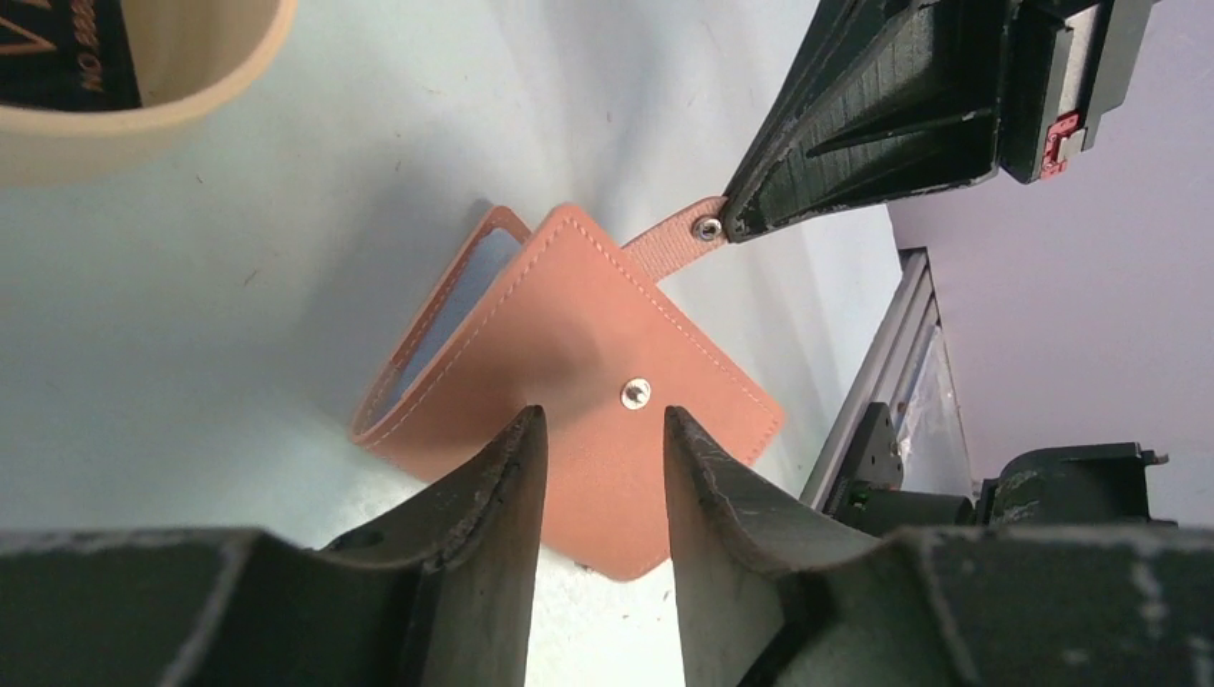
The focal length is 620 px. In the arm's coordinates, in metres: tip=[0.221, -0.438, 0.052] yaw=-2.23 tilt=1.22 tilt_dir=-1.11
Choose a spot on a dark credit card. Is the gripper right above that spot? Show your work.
Dark credit card: at (59, 50)
Where the gripper would land: (573, 418)
Error right in the image ≈ -0.101 m
Error up in the image ≈ 0.057 m
Image right, in the arm's axes = (cos(yaw), sin(yaw)) = (cos(-2.23), sin(-2.23)) = (-0.612, -0.790)
Image up, in the arm's axes = (-sin(yaw), cos(yaw)) = (0.790, -0.612)
Move = error right × image right + error up × image up = -0.101 × (-0.612, -0.790) + 0.057 × (0.790, -0.612) = (0.107, 0.045) m
New position = tip + move = (0.221, -0.438) + (0.107, 0.045) = (0.328, -0.393) m
Length of the move = √(0.107² + 0.045²) = 0.116 m
Lined up (within 0.02 m)? 0.116 ≥ 0.02, so no
